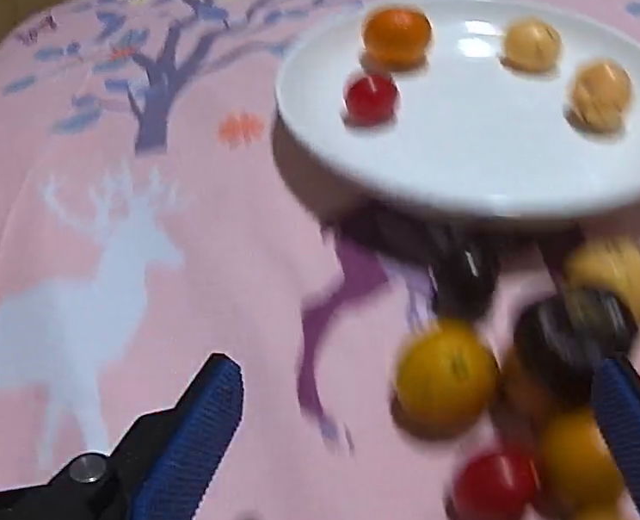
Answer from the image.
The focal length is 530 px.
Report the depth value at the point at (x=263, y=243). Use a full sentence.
The point at (x=263, y=243) is at a depth of 26.2cm.

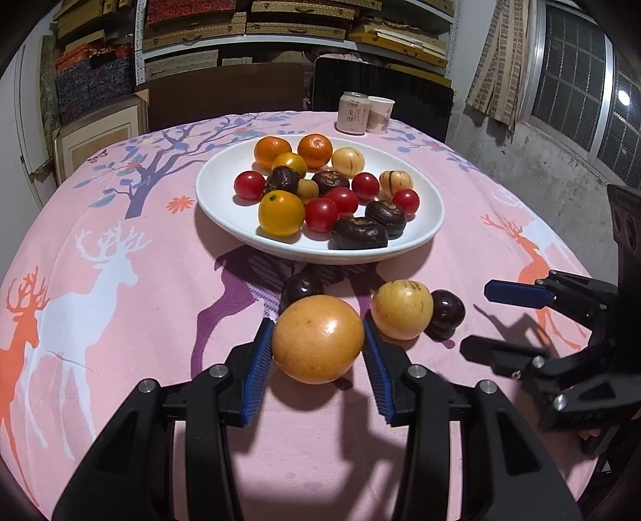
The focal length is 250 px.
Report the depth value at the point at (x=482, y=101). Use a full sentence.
The point at (x=482, y=101) is at a depth of 100.7cm.

